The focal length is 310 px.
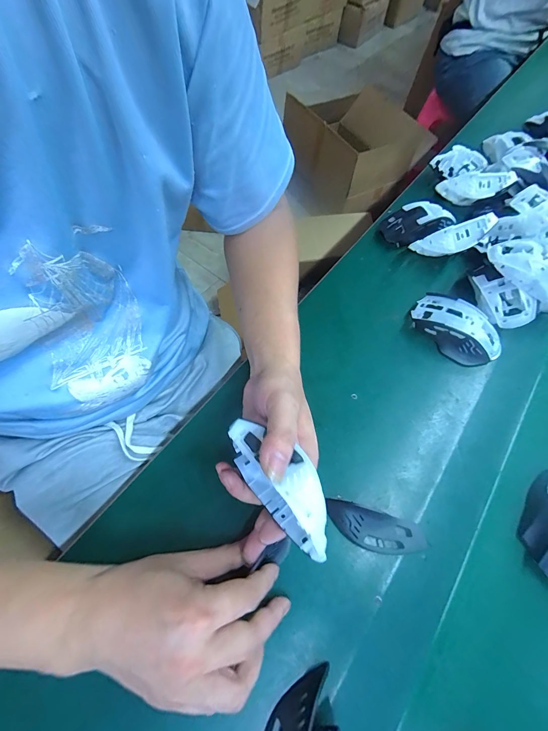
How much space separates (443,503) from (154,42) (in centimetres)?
43.6

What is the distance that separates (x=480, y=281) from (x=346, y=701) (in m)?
0.46

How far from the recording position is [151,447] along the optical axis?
1.278 feet

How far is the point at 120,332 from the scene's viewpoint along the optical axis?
332 millimetres

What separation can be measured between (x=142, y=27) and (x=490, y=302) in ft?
1.41

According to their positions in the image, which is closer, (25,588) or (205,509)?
(25,588)

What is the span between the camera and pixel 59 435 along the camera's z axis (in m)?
0.36

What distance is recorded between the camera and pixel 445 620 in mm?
279

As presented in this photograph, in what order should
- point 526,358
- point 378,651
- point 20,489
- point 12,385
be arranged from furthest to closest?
point 526,358, point 20,489, point 12,385, point 378,651

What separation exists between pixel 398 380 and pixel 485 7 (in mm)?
1562

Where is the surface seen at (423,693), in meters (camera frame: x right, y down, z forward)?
(0.124, 0.271, 0.257)

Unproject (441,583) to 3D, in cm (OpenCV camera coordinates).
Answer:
(15.3, 19.9, 28.5)

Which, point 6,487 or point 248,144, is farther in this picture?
point 6,487

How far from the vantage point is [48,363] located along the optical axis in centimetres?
30.5

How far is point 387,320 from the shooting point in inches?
16.74

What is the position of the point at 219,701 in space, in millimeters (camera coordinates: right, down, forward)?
(-36, 225, 209)

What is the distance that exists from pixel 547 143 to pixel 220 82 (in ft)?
2.00

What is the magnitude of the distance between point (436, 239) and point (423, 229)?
0.03 meters

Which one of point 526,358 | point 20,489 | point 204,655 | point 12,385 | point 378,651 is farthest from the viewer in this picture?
point 526,358

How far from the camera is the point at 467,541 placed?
1.002 ft

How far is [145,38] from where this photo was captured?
0.18 metres

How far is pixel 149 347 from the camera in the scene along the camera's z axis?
34.4 centimetres

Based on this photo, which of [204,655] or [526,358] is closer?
[204,655]
